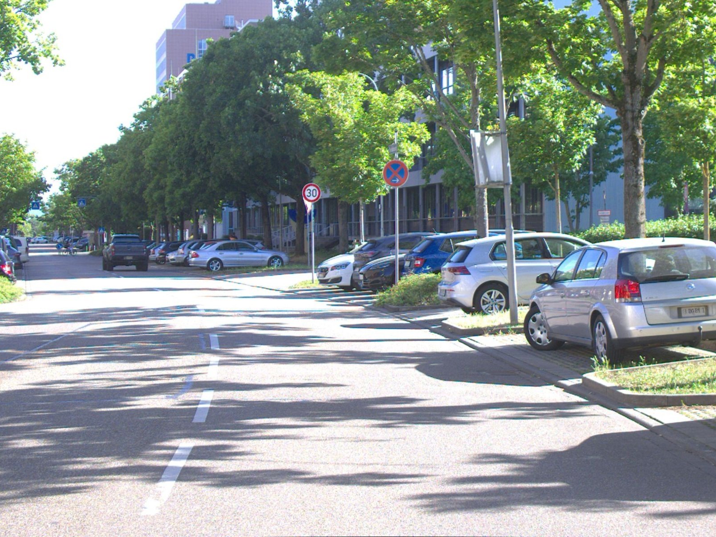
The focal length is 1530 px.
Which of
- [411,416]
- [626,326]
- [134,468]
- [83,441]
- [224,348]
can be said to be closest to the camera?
[134,468]

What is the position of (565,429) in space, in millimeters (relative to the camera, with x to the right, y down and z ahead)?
(1724, 1327, 12717)

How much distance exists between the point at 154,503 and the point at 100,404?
5.68 m

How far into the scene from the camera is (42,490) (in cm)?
959

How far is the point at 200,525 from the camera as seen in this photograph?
27.4ft

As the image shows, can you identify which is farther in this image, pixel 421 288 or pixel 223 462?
pixel 421 288

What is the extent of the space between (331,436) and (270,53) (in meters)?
55.9

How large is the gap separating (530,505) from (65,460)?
11.7 ft

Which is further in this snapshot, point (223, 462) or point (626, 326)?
point (626, 326)

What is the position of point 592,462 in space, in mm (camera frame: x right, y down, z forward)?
(1651, 1361, 10776)

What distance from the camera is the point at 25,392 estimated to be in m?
15.8

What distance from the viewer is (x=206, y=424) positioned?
12.8m

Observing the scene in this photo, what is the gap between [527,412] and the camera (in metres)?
13.9

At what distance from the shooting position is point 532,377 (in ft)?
58.3

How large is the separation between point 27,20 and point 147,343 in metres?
16.6

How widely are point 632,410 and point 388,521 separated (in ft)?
19.9

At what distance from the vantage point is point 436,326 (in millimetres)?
26586

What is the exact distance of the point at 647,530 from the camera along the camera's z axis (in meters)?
8.26

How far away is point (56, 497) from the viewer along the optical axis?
9341 mm

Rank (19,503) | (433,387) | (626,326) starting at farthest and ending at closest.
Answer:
(626,326)
(433,387)
(19,503)

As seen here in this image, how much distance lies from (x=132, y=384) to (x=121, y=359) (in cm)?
328

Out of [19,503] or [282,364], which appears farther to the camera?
[282,364]

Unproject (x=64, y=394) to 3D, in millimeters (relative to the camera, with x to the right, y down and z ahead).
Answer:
(-2955, 1259, 15501)
